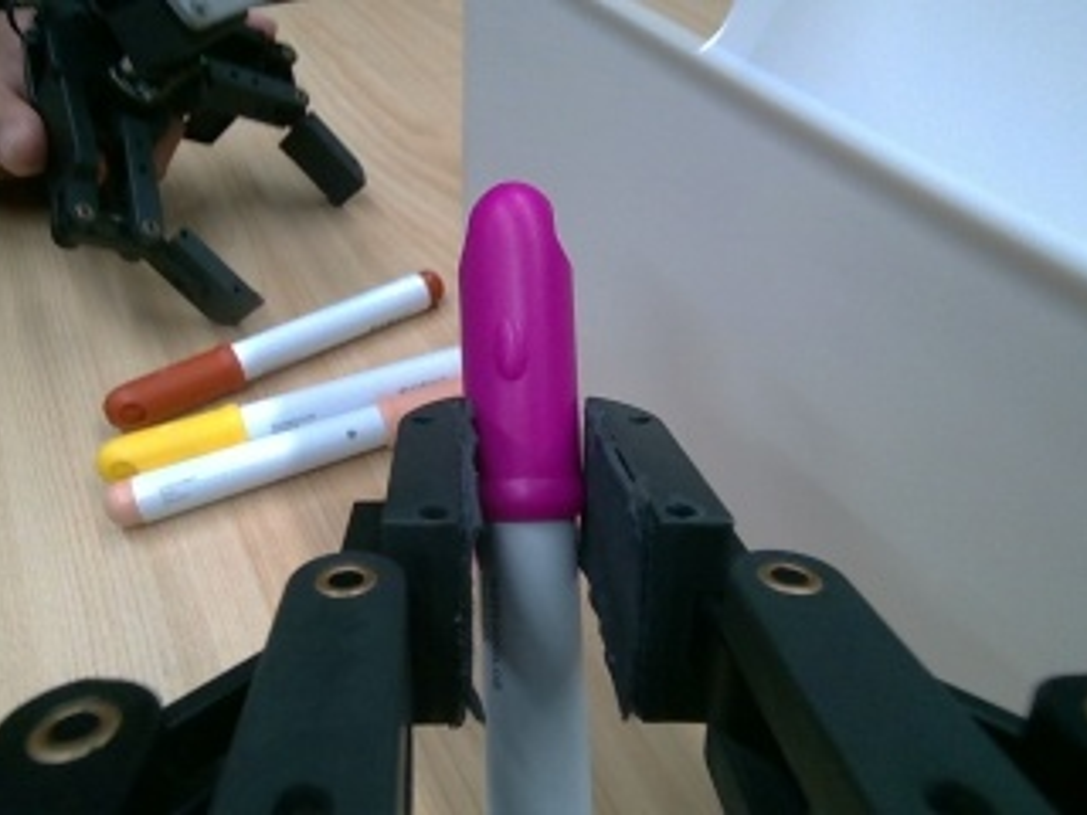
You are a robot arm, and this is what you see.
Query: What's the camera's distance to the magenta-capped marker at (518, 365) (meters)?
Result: 0.109 meters.
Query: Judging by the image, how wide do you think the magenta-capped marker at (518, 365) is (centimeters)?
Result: 1.7 centimeters.
